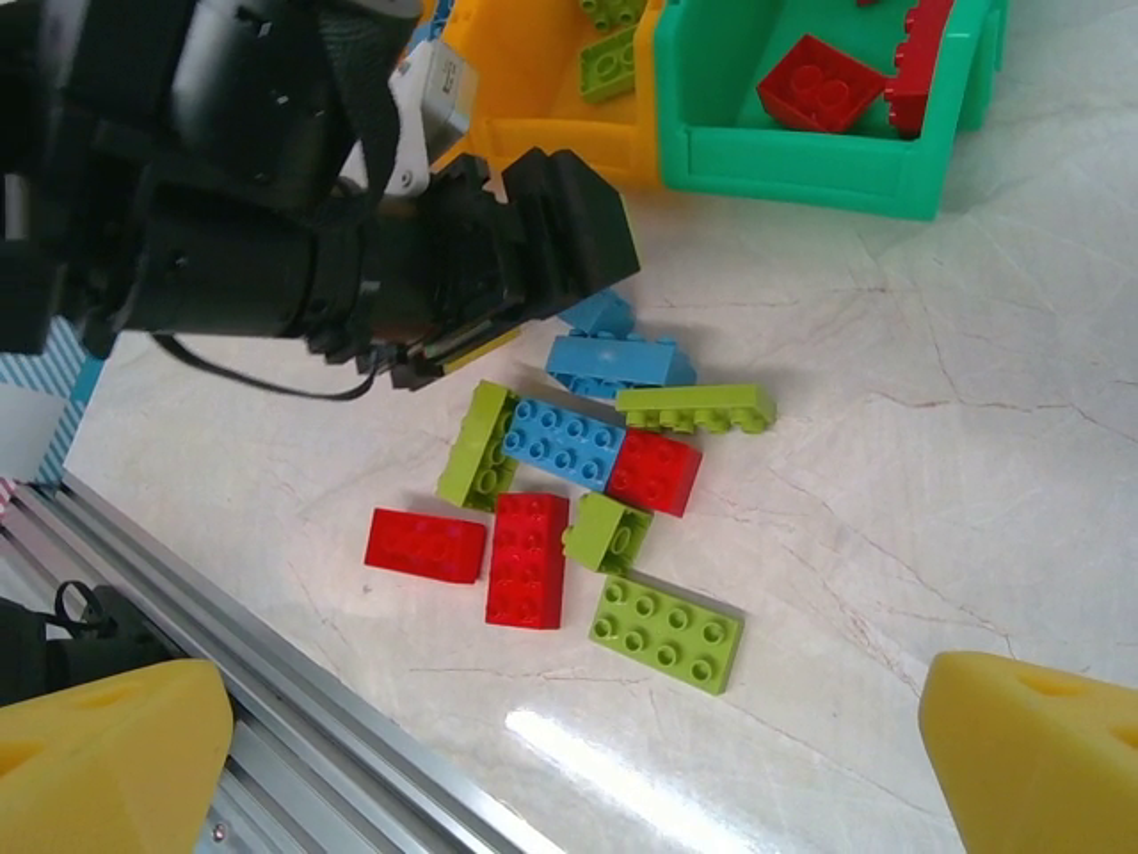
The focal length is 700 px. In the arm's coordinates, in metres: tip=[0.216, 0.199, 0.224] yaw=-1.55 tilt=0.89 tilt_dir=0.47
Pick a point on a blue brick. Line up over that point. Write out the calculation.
Blue brick: at (571, 445)
Spot straight below the gripper: (834, 665)
Gap right in the image ≈ -0.105 m
Gap up in the image ≈ 0.101 m
Image right, in the arm's axes = (cos(yaw), sin(yaw)) = (cos(-1.55), sin(-1.55)) = (0.021, -1.000)
Image up, in the arm's axes = (-sin(yaw), cos(yaw)) = (1.000, 0.021)
Move = gap right × image right + gap up × image up = -0.105 × (0.021, -1.000) + 0.101 × (1.000, 0.021) = (0.099, 0.107) m
Target = tip + move = (0.216, 0.199) + (0.099, 0.107) = (0.315, 0.306) m
Length of the move = √(0.099² + 0.107²) = 0.146 m
Lined up before moving (within 0.02 m)? 0.146 ≥ 0.02, so no
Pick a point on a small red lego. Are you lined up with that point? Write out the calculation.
Small red lego: at (527, 559)
Spot straight below the gripper: (834, 665)
Gap right in the image ≈ -0.132 m
Gap up in the image ≈ 0.050 m
Image right, in the arm's axes = (cos(yaw), sin(yaw)) = (cos(-1.55), sin(-1.55)) = (0.021, -1.000)
Image up, in the arm's axes = (-sin(yaw), cos(yaw)) = (1.000, 0.021)
Move = gap right × image right + gap up × image up = -0.132 × (0.021, -1.000) + 0.050 × (1.000, 0.021) = (0.047, 0.133) m
Target = tip + move = (0.216, 0.199) + (0.047, 0.133) = (0.263, 0.332) m
Length of the move = √(0.047² + 0.133²) = 0.141 m
Lined up (within 0.02 m)? 0.141 ≥ 0.02, so no
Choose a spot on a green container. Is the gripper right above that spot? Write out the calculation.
Green container: at (717, 45)
Spot straight below the gripper: (834, 665)
Gap right in the image ≈ -0.008 m
Gap up in the image ≈ 0.264 m
Image right, in the arm's axes = (cos(yaw), sin(yaw)) = (cos(-1.55), sin(-1.55)) = (0.021, -1.000)
Image up, in the arm's axes = (-sin(yaw), cos(yaw)) = (1.000, 0.021)
Move = gap right × image right + gap up × image up = -0.008 × (0.021, -1.000) + 0.264 × (1.000, 0.021) = (0.264, 0.014) m
Target = tip + move = (0.216, 0.199) + (0.264, 0.014) = (0.480, 0.213) m
Length of the move = √(0.264² + 0.014²) = 0.264 m
Lined up (within 0.02 m)? 0.264 ≥ 0.02, so no
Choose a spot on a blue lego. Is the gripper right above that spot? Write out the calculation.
Blue lego: at (594, 365)
Spot straight below the gripper: (834, 665)
Gap right in the image ≈ -0.084 m
Gap up in the image ≈ 0.133 m
Image right, in the arm's axes = (cos(yaw), sin(yaw)) = (cos(-1.55), sin(-1.55)) = (0.021, -1.000)
Image up, in the arm's axes = (-sin(yaw), cos(yaw)) = (1.000, 0.021)
Move = gap right × image right + gap up × image up = -0.084 × (0.021, -1.000) + 0.133 × (1.000, 0.021) = (0.131, 0.087) m
Target = tip + move = (0.216, 0.199) + (0.131, 0.087) = (0.347, 0.286) m
Length of the move = √(0.131² + 0.087²) = 0.157 m
Lined up (within 0.02 m)? 0.157 ≥ 0.02, so no
